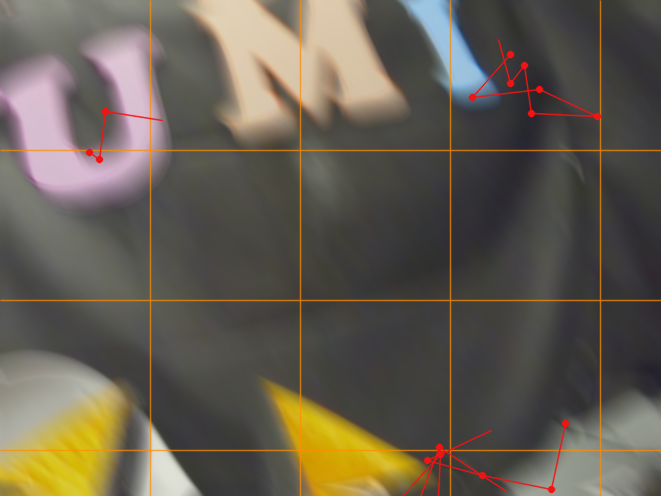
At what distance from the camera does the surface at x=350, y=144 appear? 26.1 inches
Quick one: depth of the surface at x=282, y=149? 24.5 inches
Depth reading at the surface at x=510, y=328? 31.4 inches
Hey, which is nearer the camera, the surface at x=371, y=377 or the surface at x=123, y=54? the surface at x=123, y=54
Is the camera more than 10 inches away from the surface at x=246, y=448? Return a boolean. true
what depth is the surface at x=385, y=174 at 27.1 inches
